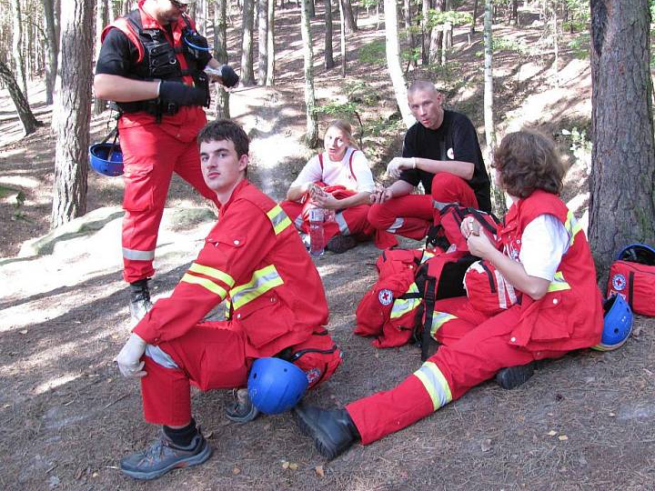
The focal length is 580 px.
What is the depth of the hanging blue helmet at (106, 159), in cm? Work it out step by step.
Opposite edges: (106, 141), (106, 176)
Physical size: about 25.8 cm
Size in pixels = 176 - 141 = 35 px
Distance = focal length * physical size / size in pixels = 580 * 25.8 / 35 = 427.5 cm
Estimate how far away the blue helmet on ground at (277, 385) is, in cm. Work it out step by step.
Opposite edges: (246, 386), (308, 385)
Physical size: about 28.1 cm
Size in pixels = sqrt((308 - 246)^2 + (386 - 385)^2) = 62 px
Distance = focal length * physical size / size in pixels = 580 * 28.1 / 62 = 262.9 cm
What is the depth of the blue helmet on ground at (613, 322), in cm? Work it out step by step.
Opposite edges: (620, 293), (607, 351)
Physical size: about 32.2 cm
Size in pixels = sqrt((620 - 607)^2 + (351 - 293)^2) = 59 px
Distance = focal length * physical size / size in pixels = 580 * 32.2 / 59 = 316.5 cm
